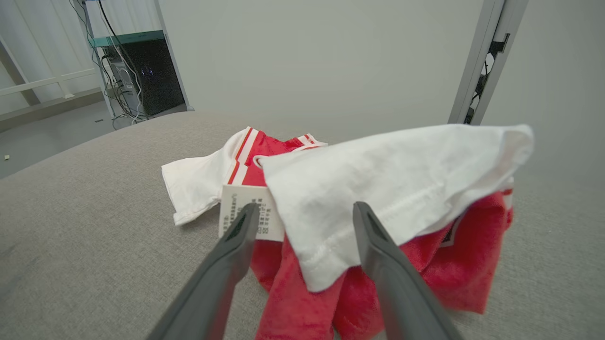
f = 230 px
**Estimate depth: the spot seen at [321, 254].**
10.6 cm or so.

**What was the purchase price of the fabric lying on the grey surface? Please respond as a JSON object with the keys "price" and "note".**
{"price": null, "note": "The purchase price cannot be determined from the photo."}

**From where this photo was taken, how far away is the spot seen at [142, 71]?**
The depth is 138.1 cm.

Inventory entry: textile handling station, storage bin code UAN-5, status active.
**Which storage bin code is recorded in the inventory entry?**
The recorded storage bin code is UAN-5.

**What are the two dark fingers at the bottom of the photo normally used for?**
They are normally used for grasping and holding objects.

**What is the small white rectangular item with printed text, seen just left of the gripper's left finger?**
A fabric label or tag

